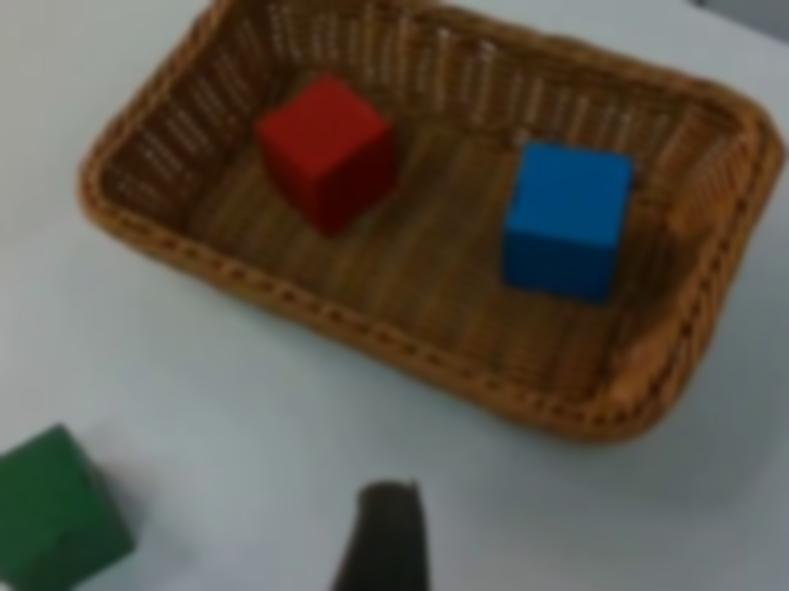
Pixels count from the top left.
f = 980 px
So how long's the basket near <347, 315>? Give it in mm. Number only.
293
